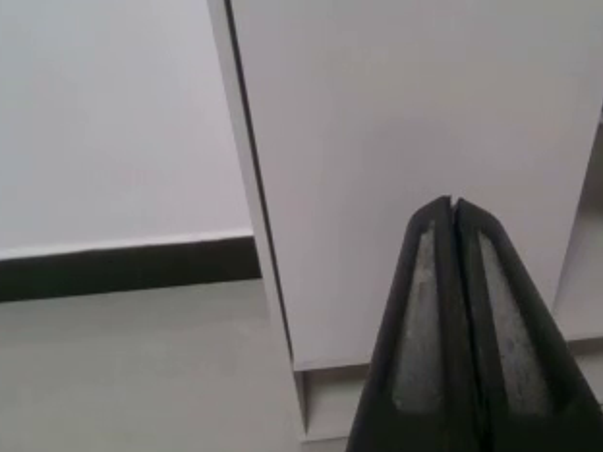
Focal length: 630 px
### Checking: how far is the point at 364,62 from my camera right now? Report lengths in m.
0.437 m

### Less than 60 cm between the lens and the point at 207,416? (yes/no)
No

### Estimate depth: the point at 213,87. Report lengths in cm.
79.7 cm

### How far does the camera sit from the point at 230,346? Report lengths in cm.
90.2 cm

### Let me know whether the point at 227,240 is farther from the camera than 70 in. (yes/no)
No

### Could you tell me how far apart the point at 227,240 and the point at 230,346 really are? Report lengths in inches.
6.1 in

